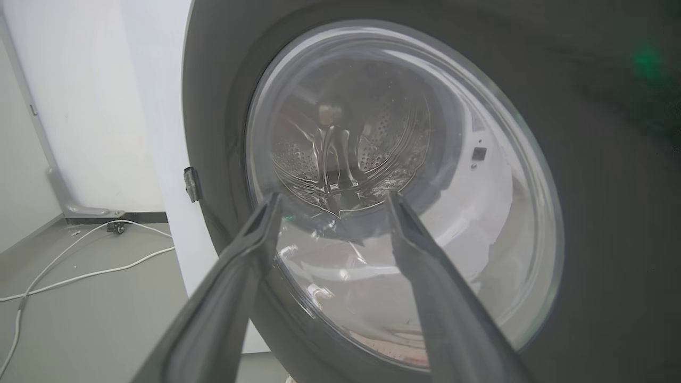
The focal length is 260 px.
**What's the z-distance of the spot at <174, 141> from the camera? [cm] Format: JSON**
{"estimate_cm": 35.6}

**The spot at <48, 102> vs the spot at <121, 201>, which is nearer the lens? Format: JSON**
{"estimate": "spot at <48, 102>"}

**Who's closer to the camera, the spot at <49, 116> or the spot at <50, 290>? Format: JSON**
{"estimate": "spot at <50, 290>"}

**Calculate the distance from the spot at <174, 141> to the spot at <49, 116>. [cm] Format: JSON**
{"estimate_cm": 90.8}

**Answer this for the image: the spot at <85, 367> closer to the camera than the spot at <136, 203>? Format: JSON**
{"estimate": true}

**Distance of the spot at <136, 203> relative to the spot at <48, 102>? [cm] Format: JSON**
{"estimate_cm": 43.4}

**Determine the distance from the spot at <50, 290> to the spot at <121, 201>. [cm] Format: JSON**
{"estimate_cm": 37.1}

